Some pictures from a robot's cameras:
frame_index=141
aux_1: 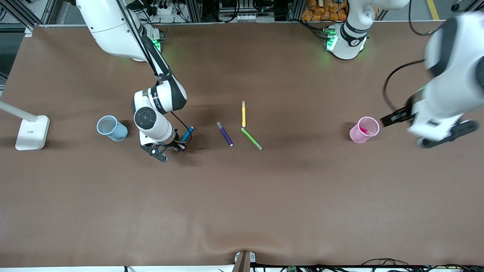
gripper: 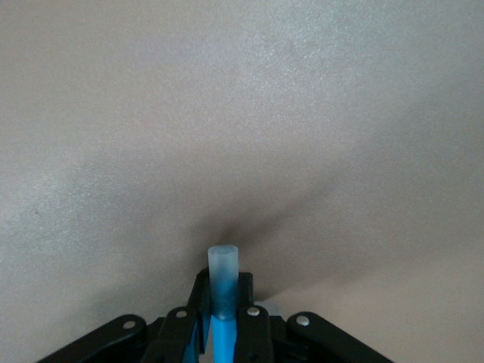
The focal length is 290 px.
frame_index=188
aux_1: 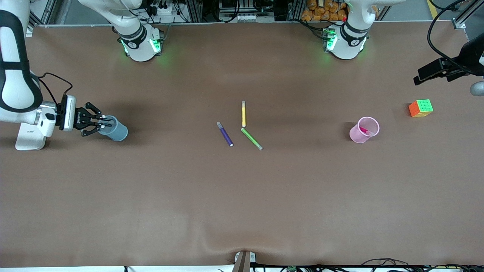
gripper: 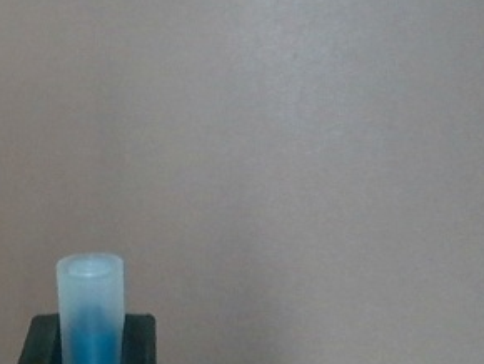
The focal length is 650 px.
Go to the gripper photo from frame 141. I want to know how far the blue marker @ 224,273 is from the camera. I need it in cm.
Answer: Around 13.9 centimetres.
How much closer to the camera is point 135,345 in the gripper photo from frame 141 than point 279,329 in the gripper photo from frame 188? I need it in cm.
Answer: 21.2 centimetres.
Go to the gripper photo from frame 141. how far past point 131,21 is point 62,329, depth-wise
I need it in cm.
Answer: Around 2.7 centimetres.
